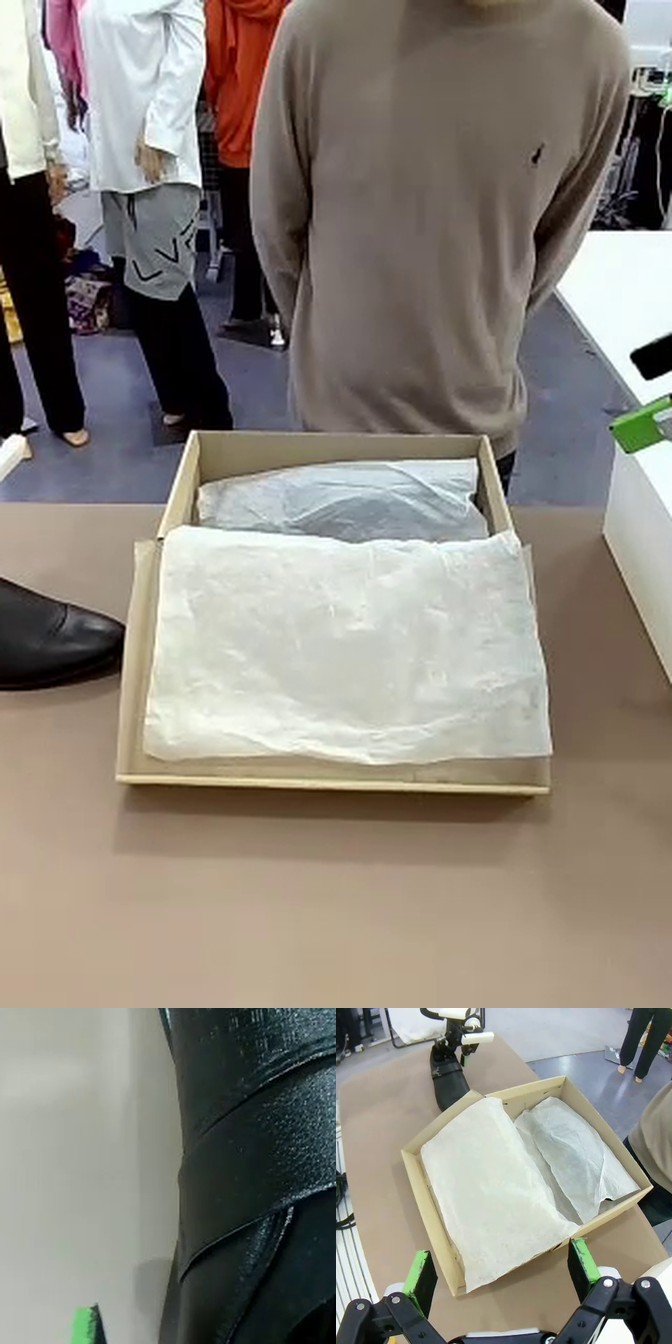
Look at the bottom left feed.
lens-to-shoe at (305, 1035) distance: 0.099 metres
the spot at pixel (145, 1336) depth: 0.193 metres
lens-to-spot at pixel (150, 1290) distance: 0.188 metres
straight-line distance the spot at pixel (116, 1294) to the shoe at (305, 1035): 0.120 metres
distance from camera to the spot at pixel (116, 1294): 0.184 metres
